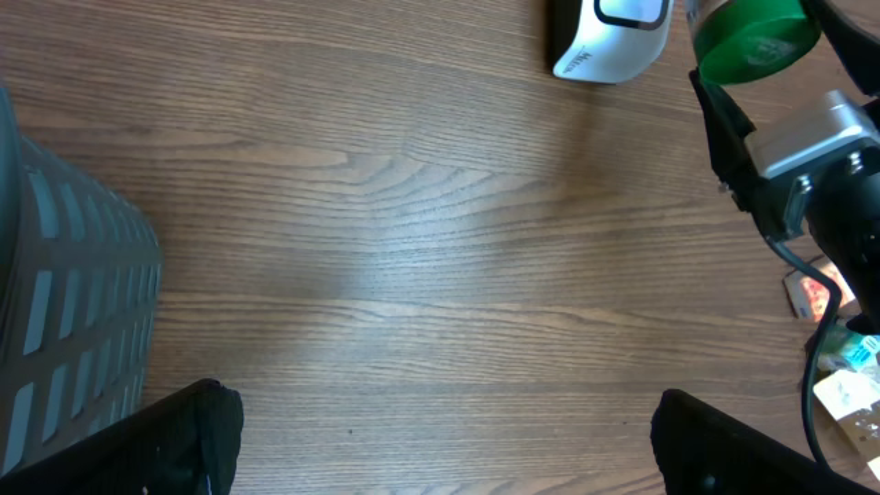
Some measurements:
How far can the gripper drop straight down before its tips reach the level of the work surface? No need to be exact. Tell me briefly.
The tips are 11 inches up.

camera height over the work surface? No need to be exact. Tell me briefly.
The camera is at 15 inches.

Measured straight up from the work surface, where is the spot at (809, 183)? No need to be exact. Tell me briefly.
It's 9 inches up.

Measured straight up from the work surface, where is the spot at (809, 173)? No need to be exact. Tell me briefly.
Its height is 9 inches.

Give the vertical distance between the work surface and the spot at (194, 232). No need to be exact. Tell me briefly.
It's 0 inches up.

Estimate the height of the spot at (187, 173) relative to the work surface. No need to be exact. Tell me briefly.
Its height is 0 inches.

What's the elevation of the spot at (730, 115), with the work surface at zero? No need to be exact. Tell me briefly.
It's 6 inches up.

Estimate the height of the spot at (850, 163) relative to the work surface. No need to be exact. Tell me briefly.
It's 9 inches up.

